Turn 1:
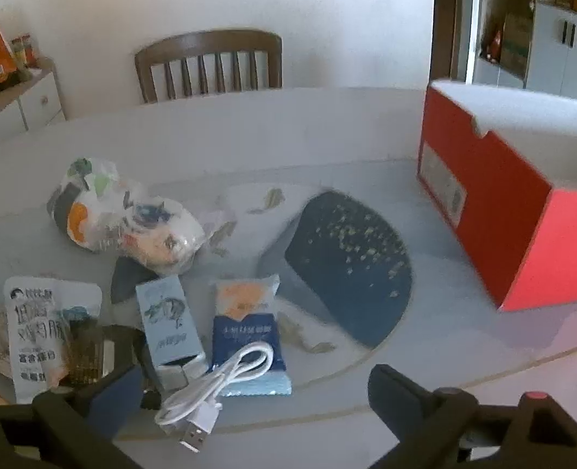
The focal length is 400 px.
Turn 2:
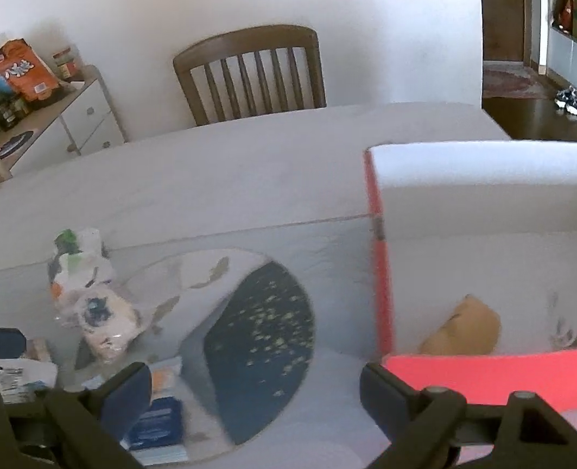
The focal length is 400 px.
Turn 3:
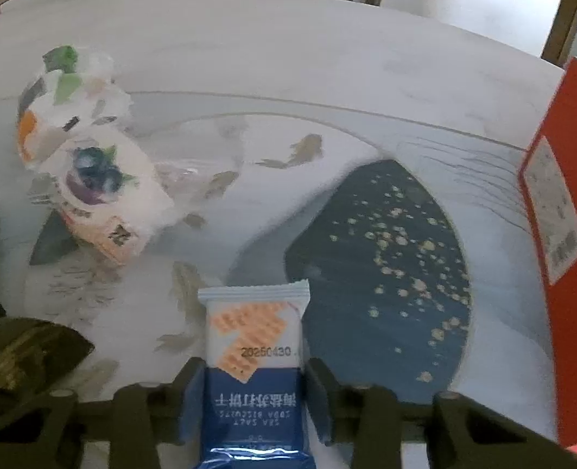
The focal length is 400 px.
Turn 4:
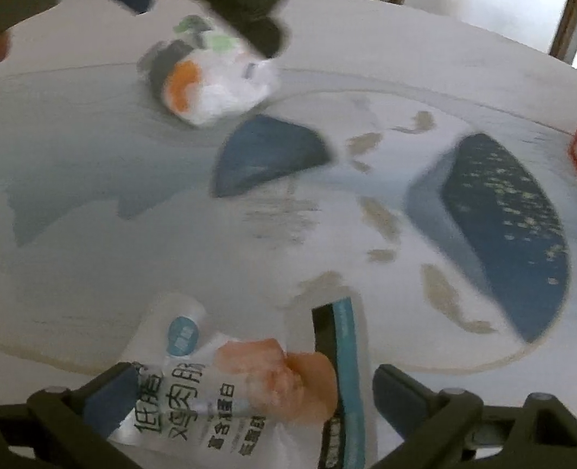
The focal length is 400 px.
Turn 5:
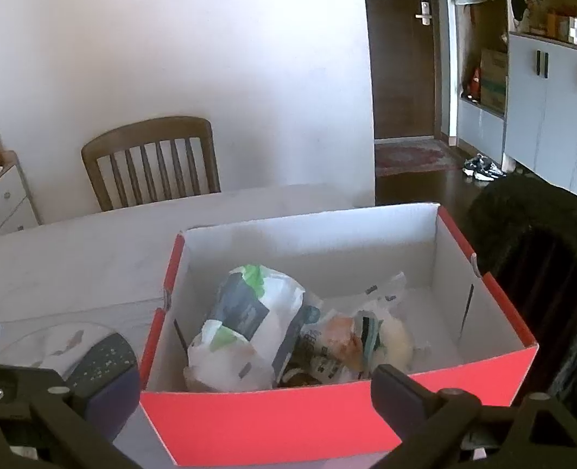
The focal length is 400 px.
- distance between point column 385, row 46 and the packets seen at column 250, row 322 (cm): 256
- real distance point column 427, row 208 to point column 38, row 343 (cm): 45
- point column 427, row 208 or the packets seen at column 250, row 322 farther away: point column 427, row 208
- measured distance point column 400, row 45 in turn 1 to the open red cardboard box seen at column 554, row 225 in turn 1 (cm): 108
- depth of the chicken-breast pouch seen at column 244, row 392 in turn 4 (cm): 11
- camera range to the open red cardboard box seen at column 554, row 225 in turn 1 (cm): 20
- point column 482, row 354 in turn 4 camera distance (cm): 16
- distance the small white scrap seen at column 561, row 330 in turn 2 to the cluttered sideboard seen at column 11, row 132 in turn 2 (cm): 116
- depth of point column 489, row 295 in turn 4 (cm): 19
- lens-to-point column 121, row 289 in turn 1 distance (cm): 28
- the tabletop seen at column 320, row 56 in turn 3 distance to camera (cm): 33
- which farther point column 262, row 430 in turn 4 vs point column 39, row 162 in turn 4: point column 39, row 162 in turn 4
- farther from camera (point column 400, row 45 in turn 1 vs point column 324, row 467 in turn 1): point column 400, row 45 in turn 1
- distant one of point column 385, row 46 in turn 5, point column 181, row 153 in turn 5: point column 385, row 46 in turn 5
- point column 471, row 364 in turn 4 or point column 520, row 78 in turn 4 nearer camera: point column 471, row 364 in turn 4
